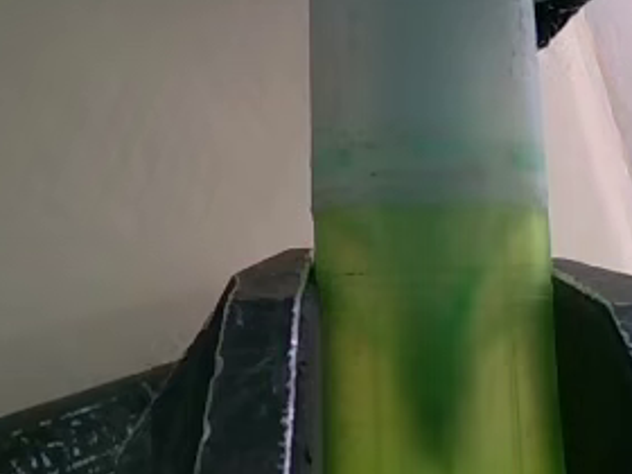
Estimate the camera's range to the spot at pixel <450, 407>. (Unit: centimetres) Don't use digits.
Eight centimetres.

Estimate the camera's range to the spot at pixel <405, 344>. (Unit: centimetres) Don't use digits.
Eight centimetres.

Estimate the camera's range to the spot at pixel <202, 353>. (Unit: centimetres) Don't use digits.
Seven centimetres.

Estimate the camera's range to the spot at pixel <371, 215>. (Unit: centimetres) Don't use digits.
Nine centimetres.

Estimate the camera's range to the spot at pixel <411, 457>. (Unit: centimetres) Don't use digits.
Eight centimetres.

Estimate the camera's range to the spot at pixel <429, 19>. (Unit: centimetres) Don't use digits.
Nine centimetres.

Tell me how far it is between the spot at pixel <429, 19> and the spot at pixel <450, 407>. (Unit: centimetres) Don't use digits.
Four centimetres.

